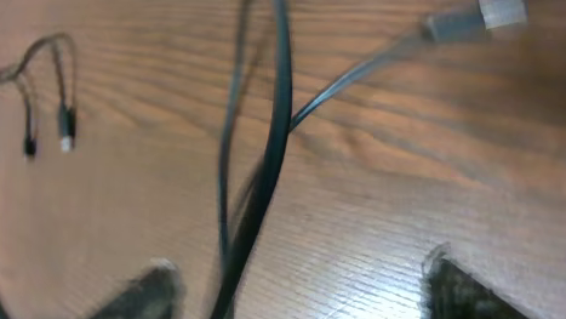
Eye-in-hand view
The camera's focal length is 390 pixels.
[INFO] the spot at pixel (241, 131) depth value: 0.271 meters.
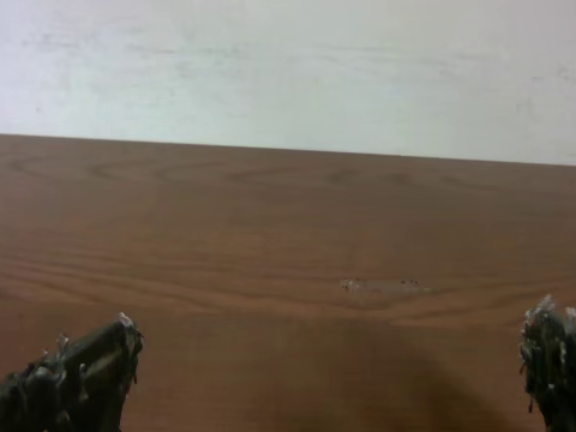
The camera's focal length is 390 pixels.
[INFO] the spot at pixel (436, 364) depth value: 0.280 meters.
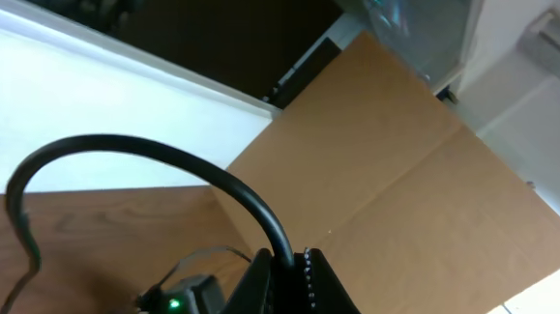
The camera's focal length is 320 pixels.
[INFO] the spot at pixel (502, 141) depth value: 2.780 meters.
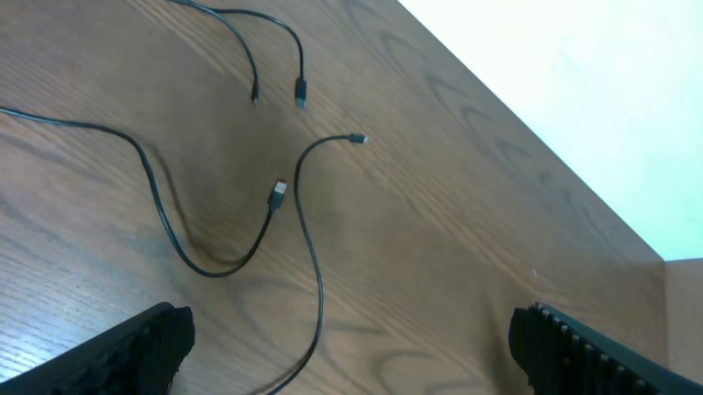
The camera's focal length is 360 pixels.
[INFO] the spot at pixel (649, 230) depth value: 0.906 meters.
